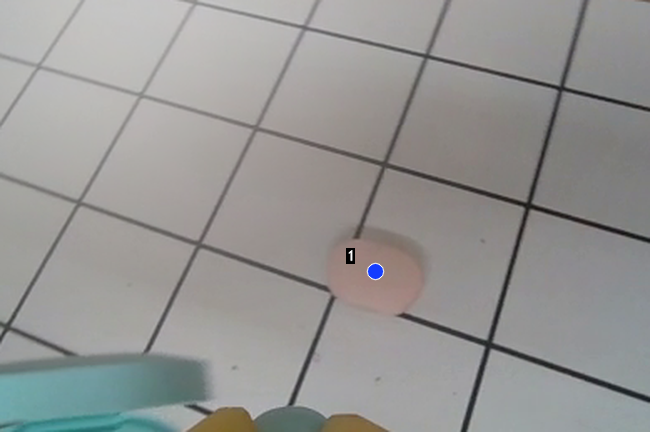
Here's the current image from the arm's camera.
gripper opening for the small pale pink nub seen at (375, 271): 2.4 inches
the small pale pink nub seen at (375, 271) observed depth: 16.6 inches
